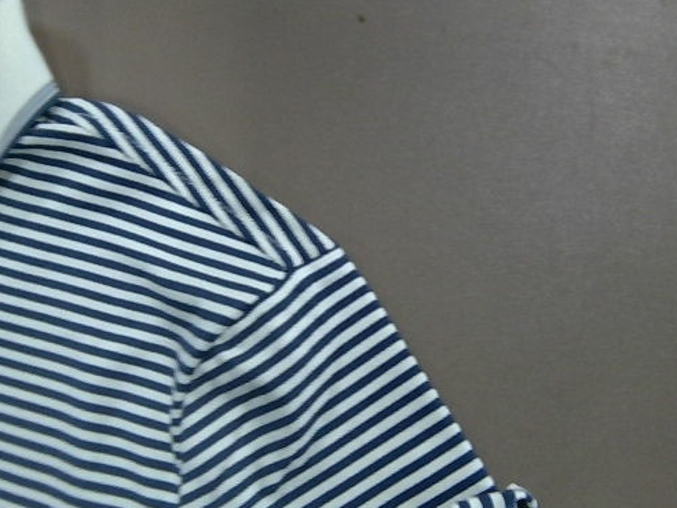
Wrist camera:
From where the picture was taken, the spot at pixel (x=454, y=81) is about 0.24 m away.
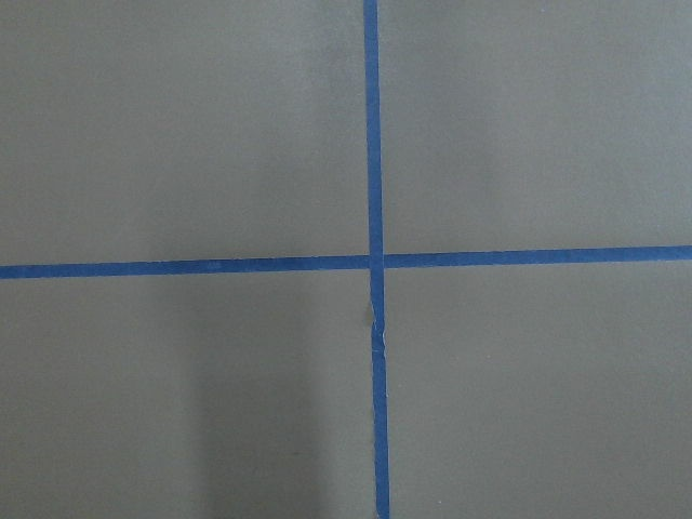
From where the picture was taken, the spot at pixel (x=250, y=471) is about 0.37 m away.
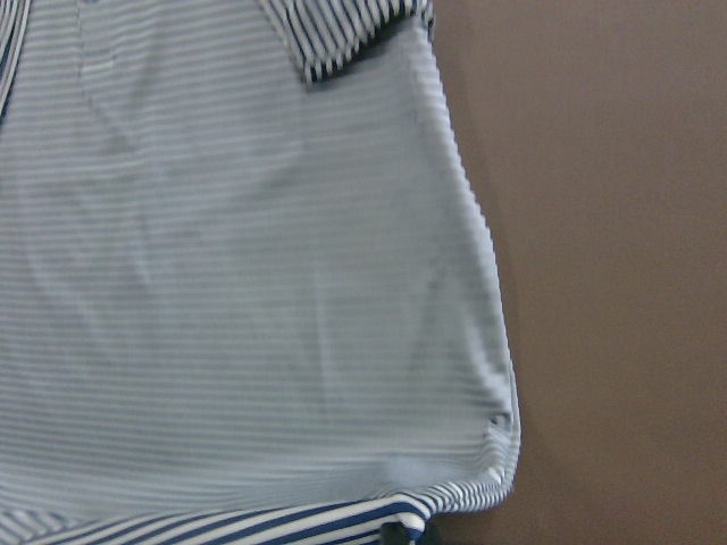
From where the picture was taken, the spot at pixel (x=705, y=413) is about 0.27 m away.
